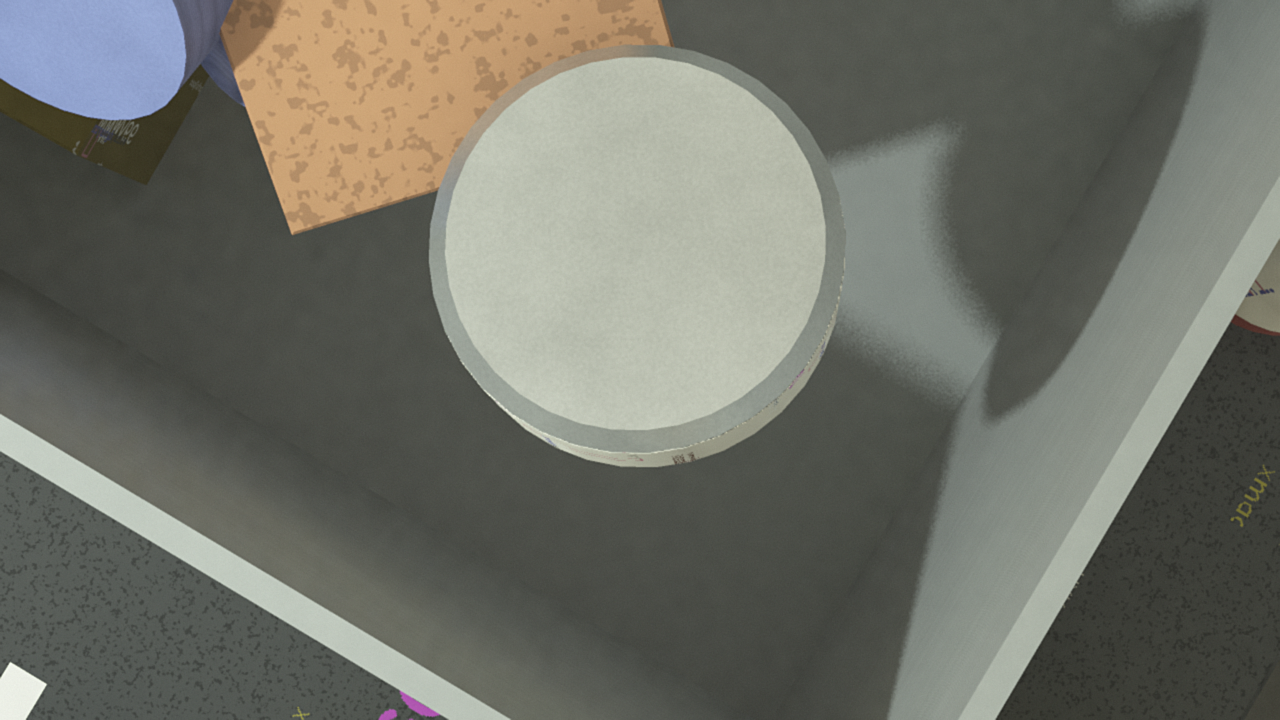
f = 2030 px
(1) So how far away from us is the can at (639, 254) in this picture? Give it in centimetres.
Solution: About 40.9 centimetres
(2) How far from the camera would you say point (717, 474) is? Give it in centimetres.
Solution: About 59.3 centimetres
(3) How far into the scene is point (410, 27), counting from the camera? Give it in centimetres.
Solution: About 44.2 centimetres
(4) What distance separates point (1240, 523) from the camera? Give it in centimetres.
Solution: About 59.6 centimetres
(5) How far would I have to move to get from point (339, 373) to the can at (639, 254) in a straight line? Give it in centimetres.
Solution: About 20.6 centimetres
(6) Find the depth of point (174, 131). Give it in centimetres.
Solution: About 59.1 centimetres
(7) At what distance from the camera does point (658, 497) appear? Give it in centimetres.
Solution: About 59.3 centimetres
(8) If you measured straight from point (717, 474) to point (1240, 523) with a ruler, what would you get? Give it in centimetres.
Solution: About 15.4 centimetres
